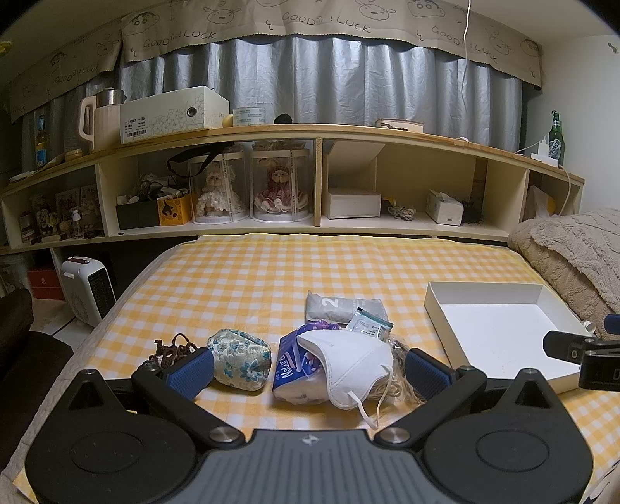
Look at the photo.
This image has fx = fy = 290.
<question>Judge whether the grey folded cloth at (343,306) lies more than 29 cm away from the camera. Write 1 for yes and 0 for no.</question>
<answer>1</answer>
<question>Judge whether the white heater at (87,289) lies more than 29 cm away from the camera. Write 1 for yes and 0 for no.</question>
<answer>1</answer>
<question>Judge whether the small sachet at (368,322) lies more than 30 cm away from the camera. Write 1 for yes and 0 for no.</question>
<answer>1</answer>
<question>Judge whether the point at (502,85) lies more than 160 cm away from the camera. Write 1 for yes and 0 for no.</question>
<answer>0</answer>
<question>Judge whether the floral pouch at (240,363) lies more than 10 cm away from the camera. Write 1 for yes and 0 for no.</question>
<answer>1</answer>
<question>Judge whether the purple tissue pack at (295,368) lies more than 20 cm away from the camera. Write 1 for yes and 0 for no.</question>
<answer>1</answer>
